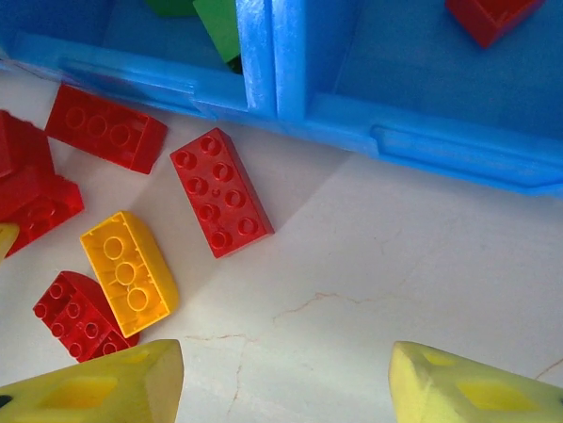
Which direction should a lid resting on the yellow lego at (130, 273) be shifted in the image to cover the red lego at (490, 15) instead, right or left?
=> right
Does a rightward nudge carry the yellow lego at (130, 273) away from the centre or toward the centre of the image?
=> toward the centre
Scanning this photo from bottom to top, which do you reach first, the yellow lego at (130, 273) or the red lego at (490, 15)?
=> the yellow lego
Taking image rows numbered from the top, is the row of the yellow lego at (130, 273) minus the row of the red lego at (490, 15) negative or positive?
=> positive
